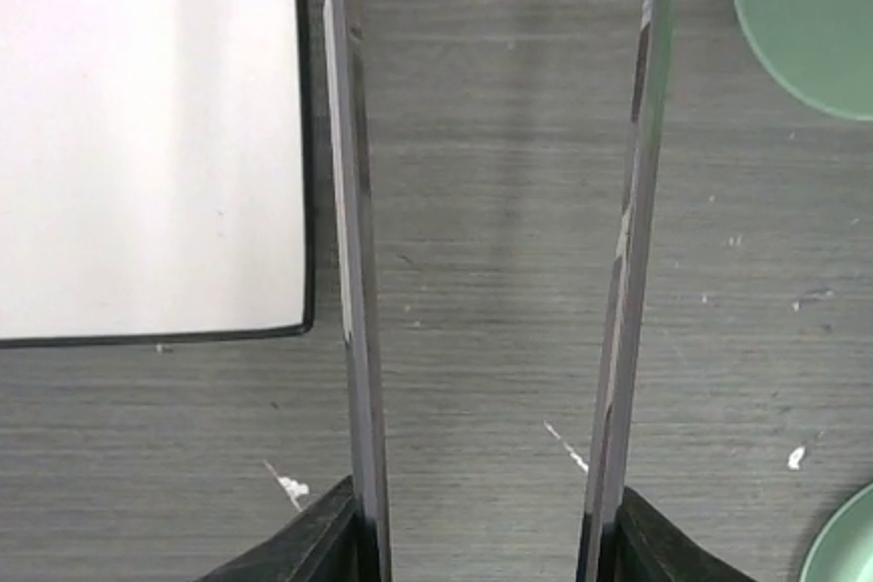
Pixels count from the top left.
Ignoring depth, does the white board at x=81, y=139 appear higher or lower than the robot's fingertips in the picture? Higher.
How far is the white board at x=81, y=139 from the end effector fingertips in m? 0.200 m.
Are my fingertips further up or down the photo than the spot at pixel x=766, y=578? Up.
